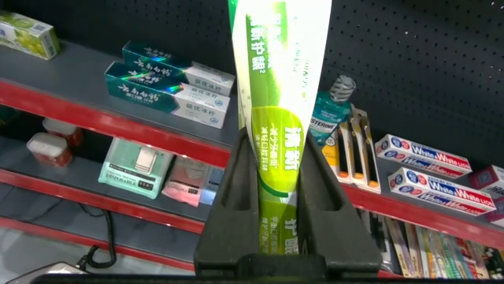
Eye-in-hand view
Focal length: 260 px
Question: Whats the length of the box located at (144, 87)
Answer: Based on the photo, the length of the box located at (144, 87) is estimated at 213 mm.

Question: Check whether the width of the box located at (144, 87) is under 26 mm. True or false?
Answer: false

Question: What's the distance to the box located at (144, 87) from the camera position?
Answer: The picture puts the box located at (144, 87) at a depth of 452 mm.

